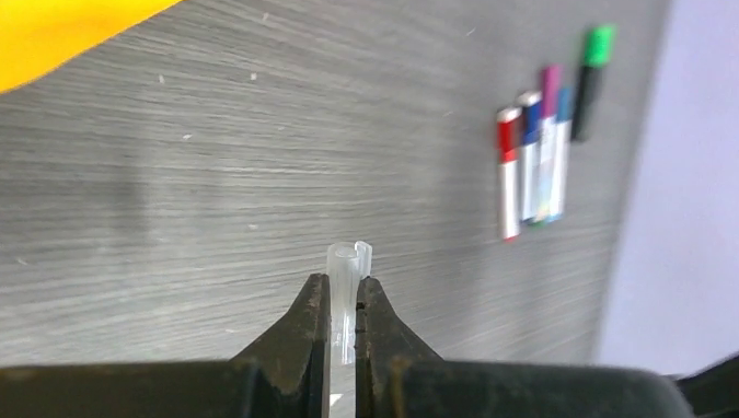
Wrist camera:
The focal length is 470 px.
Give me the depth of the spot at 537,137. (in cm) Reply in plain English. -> The camera sees the spot at 537,137 at a depth of 41.0 centimetres.
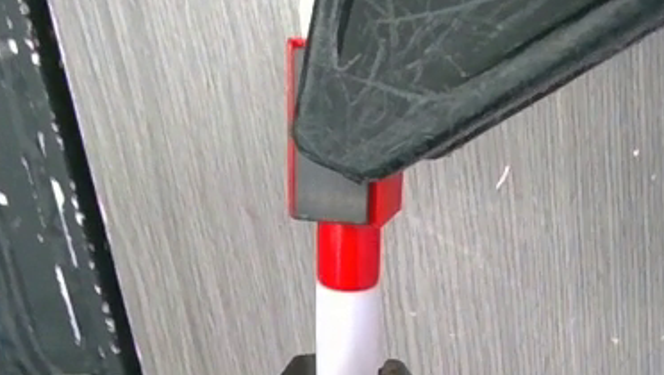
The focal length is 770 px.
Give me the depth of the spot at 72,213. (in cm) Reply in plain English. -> The camera sees the spot at 72,213 at a depth of 35.2 centimetres.
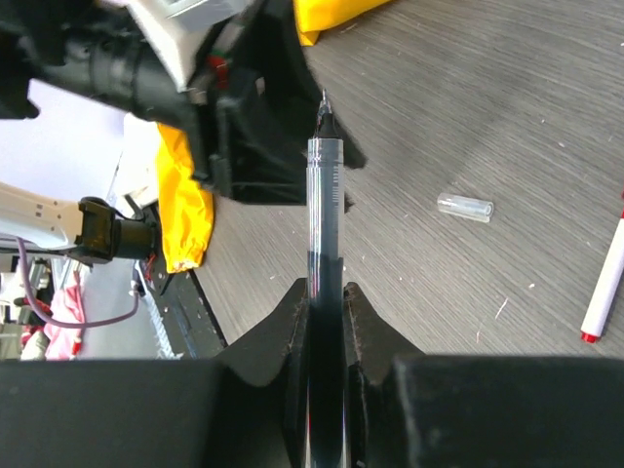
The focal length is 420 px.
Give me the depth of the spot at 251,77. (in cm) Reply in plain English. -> The camera sees the spot at 251,77 at a depth of 20.1 centimetres.
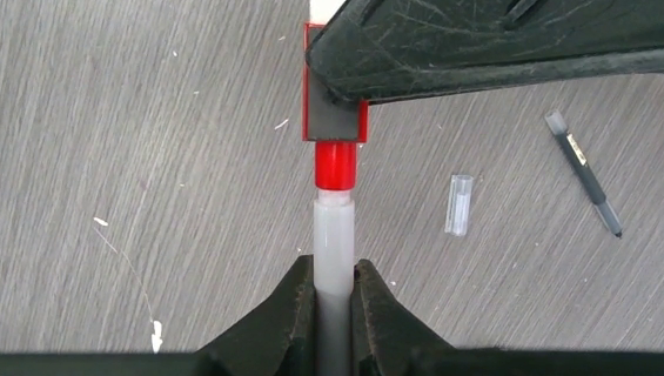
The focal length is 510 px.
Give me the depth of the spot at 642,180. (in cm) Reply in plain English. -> The camera sees the spot at 642,180 at a depth of 35.8 centimetres.
